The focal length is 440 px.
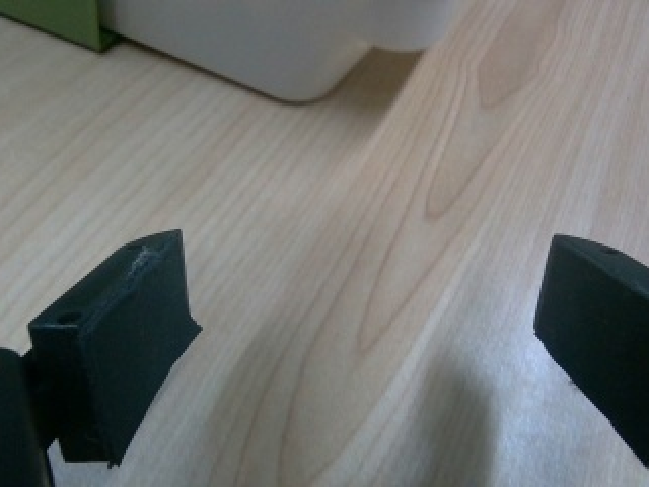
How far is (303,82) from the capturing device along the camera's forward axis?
0.154m

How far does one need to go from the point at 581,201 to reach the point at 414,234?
0.058 meters

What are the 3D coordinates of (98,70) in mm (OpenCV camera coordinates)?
(-92, -71, 178)

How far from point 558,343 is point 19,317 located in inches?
5.36

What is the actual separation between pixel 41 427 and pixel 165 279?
0.103ft

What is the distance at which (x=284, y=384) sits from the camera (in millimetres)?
114

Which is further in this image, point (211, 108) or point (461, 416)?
point (211, 108)

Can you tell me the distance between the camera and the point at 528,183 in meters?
0.149

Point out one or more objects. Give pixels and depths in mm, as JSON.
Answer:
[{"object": "white tray", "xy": [299, 47], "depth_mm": 142}]

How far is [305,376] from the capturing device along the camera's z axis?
115 millimetres

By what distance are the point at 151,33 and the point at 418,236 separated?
12.8cm

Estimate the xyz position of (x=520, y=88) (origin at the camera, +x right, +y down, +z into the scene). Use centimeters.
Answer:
(7.7, -6.1, 17.4)

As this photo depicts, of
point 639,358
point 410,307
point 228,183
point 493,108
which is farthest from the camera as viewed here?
point 493,108

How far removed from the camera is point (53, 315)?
64 mm

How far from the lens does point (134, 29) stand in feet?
0.561

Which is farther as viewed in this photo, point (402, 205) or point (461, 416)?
point (402, 205)

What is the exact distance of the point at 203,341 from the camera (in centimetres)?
12.0

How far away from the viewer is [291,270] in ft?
0.430
